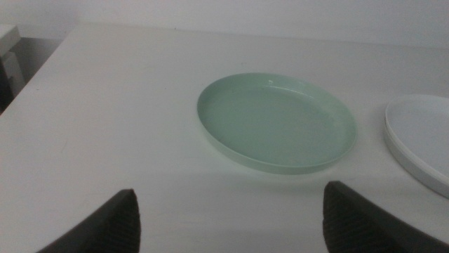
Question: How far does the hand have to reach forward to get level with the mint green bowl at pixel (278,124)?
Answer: approximately 25.3 cm

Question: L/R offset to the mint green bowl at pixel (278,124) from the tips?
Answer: 6.0 cm right

